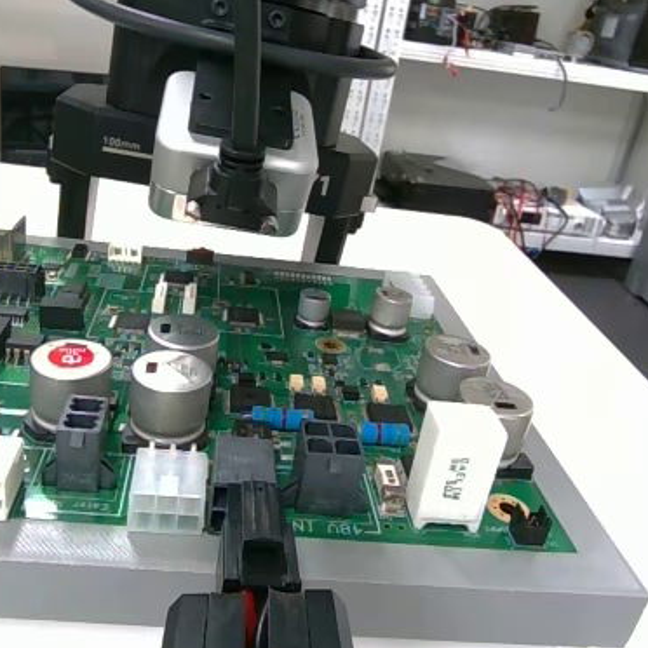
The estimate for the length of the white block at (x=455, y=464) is 0.02m.
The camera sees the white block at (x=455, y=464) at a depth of 0.12m.
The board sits 0.23m from the camera.
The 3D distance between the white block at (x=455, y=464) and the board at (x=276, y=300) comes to 0.12m.
